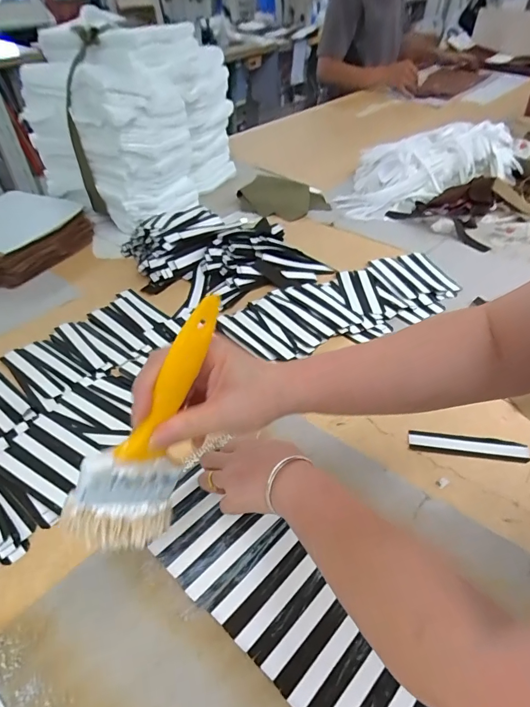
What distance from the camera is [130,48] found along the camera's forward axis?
31.20 inches

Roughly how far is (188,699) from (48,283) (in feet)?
2.386

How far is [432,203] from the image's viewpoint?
0.983 metres

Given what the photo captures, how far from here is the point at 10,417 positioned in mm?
520

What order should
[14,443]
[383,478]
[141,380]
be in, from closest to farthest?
[141,380] → [383,478] → [14,443]

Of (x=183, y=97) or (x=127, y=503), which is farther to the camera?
(x=183, y=97)

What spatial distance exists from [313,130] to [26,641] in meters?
1.559

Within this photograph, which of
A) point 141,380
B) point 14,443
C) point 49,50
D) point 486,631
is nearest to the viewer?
point 486,631

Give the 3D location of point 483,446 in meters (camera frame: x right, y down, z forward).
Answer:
(0.267, 0.120, 0.482)

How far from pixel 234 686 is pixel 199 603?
0.077 metres

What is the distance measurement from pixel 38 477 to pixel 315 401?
1.155 feet

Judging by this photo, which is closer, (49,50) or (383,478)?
(383,478)

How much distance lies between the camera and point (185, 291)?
0.764m

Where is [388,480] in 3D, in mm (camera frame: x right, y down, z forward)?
(141, 150, 444)

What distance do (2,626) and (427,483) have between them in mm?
455

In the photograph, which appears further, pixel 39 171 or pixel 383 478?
pixel 39 171

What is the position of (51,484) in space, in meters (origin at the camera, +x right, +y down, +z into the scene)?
(-0.246, 0.154, 0.441)

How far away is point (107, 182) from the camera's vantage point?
840 millimetres

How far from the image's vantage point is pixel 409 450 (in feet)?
1.584

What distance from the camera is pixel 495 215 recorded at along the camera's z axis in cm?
97.5

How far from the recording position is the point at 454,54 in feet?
6.770

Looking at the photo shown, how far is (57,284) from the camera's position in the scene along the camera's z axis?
30.83 inches

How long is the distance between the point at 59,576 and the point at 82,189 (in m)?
0.753
